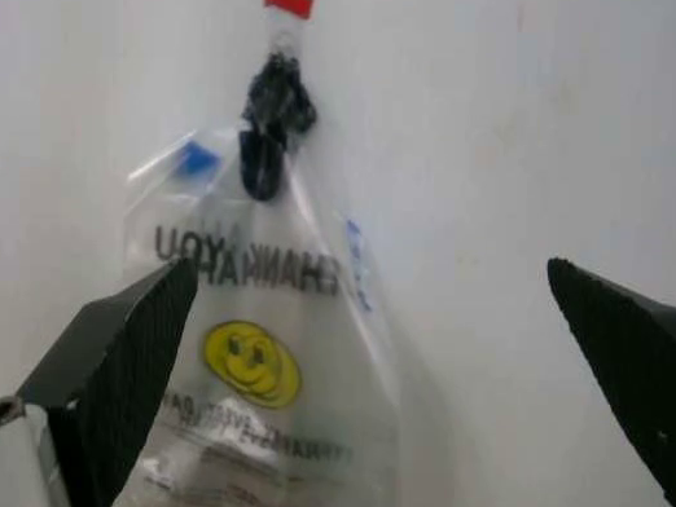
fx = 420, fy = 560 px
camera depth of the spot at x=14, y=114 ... 53.2 cm
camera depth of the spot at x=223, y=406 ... 47.7 cm
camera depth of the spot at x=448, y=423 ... 49.8 cm
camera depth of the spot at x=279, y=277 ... 45.6 cm
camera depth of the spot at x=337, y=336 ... 43.1 cm
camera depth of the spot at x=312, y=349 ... 43.9 cm
